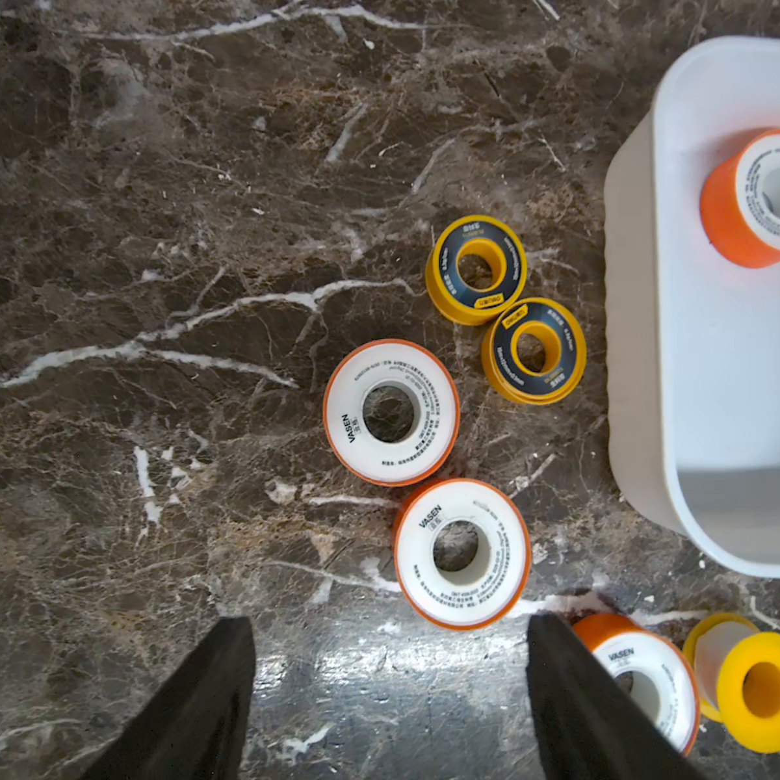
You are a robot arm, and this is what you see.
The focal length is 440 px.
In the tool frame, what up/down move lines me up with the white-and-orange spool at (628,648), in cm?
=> 13.0 cm down.
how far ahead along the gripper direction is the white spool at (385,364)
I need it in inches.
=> 5.9 in.
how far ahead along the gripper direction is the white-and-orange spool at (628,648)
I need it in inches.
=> 3.4 in.
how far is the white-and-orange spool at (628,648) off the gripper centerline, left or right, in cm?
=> 12.7 cm to the right.
